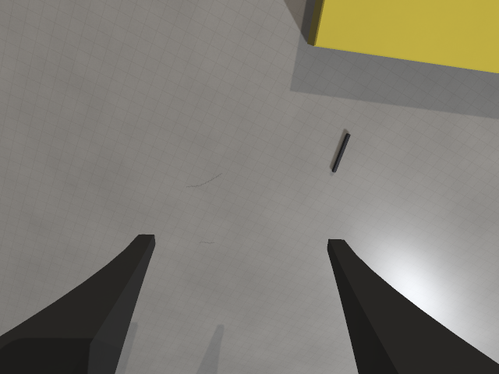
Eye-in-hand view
1. how do i move the hand so it points straight at the spot at pixel (335,344), left/right and up/down
9.1cm to the right and 21.8cm down
2. How far are you from the driver bit? Measure from the fingertips.
14.0cm
3. What's the left-right and up-down distance between where the gripper is pointing and the spot at pixel (332,312)?
8.3cm to the right and 17.3cm down
4. What's the horizontal offset of the spot at pixel (98,152) from the tool tip in this view?
10.6cm to the left
5. How far to go forward till I'm level with the spot at pixel (98,152)?
11.9cm
